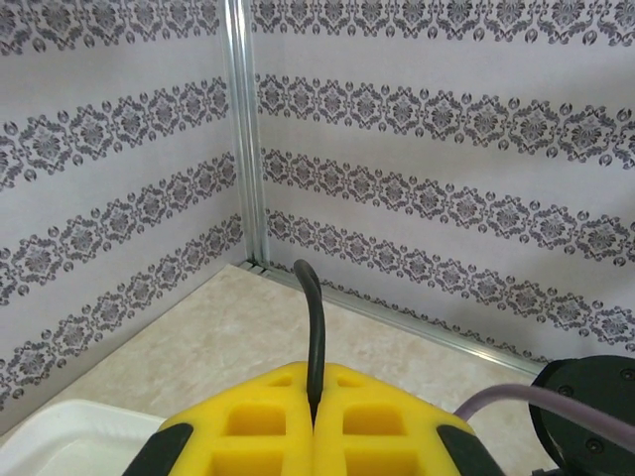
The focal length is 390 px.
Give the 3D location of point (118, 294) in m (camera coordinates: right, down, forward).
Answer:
(-0.304, 0.084, 0.614)

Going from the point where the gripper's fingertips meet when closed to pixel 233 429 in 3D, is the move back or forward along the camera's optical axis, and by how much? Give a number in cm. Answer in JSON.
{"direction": "back", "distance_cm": 2.3}

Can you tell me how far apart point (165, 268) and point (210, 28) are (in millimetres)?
408

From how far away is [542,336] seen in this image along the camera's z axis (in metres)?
0.634

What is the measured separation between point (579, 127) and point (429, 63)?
20.7cm

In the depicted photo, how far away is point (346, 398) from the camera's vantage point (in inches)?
2.88

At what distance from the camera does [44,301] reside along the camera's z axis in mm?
516

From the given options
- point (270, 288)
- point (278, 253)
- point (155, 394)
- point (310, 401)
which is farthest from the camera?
point (278, 253)

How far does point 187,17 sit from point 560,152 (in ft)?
1.852

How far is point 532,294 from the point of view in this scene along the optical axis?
2.004 feet

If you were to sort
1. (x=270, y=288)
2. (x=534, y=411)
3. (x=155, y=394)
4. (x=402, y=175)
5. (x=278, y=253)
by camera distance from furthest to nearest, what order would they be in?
(x=278, y=253)
(x=270, y=288)
(x=402, y=175)
(x=155, y=394)
(x=534, y=411)

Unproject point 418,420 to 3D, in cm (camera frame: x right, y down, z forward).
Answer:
(1.8, 3.0, 6.5)

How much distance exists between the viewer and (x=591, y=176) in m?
0.496

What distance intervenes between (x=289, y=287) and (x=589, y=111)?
0.543 metres

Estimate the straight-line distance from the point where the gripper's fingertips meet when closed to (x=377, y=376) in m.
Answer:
0.531

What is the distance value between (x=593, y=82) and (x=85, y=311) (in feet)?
2.408

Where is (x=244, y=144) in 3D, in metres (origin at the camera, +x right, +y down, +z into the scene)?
(-0.128, -0.187, 0.752)

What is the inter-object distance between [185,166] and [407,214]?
1.269 feet

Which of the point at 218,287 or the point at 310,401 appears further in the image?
the point at 218,287

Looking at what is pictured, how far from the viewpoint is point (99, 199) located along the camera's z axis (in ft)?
1.798

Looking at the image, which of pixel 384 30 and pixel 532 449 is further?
pixel 384 30

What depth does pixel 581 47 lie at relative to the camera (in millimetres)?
442

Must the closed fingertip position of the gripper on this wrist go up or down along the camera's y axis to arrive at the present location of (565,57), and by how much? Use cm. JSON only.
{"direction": "up", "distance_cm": 25.1}

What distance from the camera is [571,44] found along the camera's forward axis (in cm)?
44.6

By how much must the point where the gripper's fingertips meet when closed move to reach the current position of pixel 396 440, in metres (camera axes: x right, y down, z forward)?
(0.012, -0.003, -0.034)

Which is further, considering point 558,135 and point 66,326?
point 66,326

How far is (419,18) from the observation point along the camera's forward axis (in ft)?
1.689
